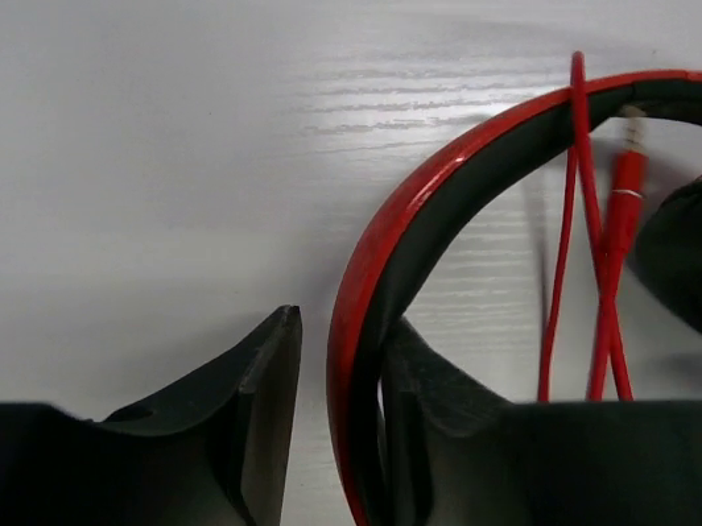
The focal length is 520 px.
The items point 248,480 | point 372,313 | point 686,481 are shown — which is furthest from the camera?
point 372,313

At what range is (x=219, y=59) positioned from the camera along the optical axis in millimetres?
162

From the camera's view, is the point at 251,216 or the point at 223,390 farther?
the point at 251,216

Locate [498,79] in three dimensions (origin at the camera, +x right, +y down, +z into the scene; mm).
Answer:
(49, -62, 172)

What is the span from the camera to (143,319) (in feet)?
0.545

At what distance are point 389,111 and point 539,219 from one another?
63mm

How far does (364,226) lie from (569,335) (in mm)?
83

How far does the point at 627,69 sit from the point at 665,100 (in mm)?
51

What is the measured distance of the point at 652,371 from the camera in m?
0.187

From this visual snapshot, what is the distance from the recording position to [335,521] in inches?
7.04

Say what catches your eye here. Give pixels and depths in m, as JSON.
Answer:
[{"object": "headband", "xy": [459, 174], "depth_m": 0.130}]

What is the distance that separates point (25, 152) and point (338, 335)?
113 mm

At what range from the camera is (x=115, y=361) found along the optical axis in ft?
0.545

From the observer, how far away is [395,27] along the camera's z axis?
0.167 m

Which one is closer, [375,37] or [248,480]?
[248,480]

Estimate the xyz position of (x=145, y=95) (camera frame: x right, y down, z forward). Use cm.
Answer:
(-6.4, -5.2, 16.0)

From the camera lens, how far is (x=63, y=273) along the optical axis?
162 mm

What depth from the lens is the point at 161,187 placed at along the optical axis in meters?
0.163
